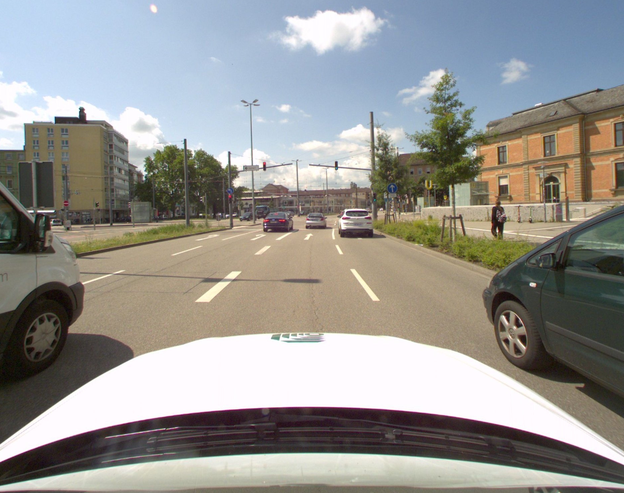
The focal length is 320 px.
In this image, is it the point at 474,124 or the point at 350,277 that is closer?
the point at 350,277

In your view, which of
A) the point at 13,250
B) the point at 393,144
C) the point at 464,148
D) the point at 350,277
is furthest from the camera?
the point at 393,144

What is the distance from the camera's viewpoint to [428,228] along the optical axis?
14811mm

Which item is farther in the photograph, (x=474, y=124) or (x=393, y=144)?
(x=393, y=144)

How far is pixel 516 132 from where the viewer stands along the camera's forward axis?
42.8m

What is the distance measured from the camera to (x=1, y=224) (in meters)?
2.64

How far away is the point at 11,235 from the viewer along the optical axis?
8.81 ft

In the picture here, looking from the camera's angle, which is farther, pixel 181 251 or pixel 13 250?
pixel 181 251

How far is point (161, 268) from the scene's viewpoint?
884 centimetres

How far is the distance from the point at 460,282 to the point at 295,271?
378 cm

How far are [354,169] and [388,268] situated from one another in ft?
77.7

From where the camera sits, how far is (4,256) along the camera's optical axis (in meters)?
2.64

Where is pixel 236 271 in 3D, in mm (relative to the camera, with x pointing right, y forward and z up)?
(-1987, 8361, -618)

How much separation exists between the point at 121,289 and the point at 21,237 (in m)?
4.21

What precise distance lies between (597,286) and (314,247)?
11936 millimetres

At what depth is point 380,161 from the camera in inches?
889

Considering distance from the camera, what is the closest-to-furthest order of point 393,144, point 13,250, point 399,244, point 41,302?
point 13,250 → point 41,302 → point 399,244 → point 393,144

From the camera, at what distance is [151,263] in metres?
9.65

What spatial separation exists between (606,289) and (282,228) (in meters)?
21.7

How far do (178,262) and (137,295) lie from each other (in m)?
3.98

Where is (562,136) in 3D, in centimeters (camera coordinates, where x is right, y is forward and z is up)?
(2848, 3771, 1254)

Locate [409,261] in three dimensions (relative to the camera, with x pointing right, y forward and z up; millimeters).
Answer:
(2841, 9917, -414)

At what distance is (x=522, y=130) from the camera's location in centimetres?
4149
